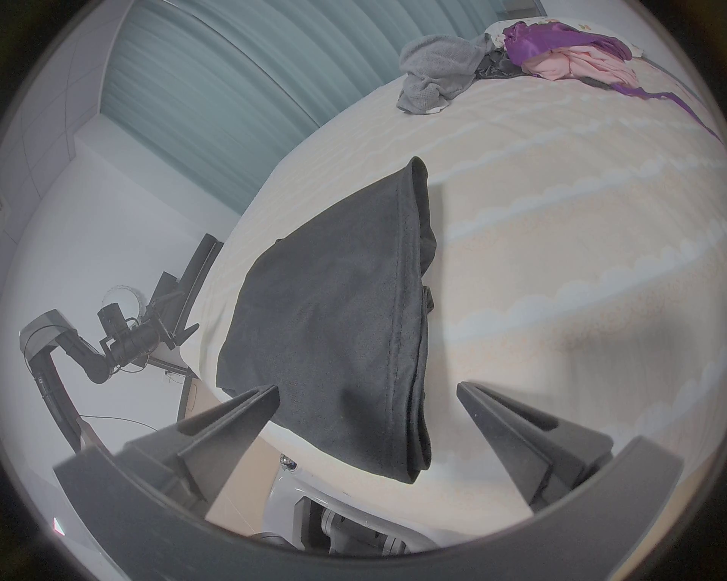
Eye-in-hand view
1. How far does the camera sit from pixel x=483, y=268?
About 11 cm
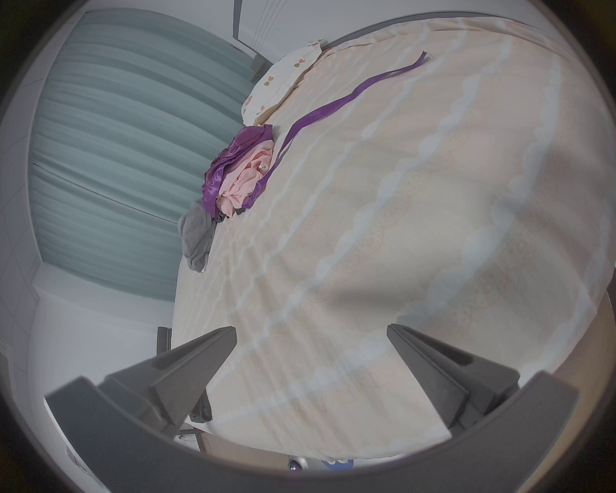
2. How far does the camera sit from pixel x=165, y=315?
About 202 cm
